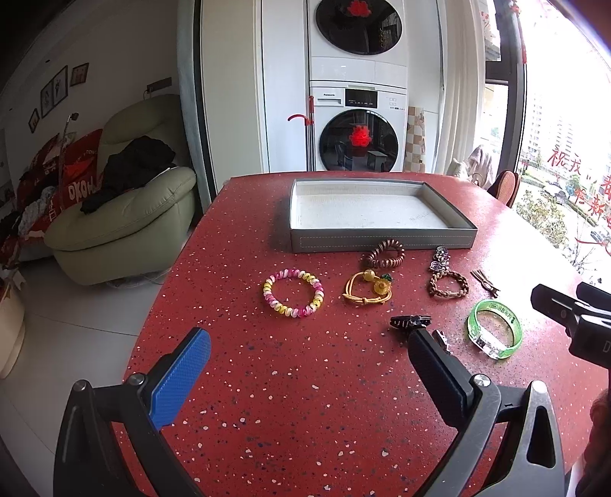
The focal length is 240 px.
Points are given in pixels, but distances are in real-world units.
**Question:** Please determine how far apart the point at (264, 374) and the point at (312, 280) are.
**Answer:** around 0.117 m

**Question:** depth of the point at (415, 125)
**Answer:** around 1.221 m

**Question:** is the point at (461, 345) more distant from the lens than the point at (170, 320)
(yes/no)
**Answer:** no

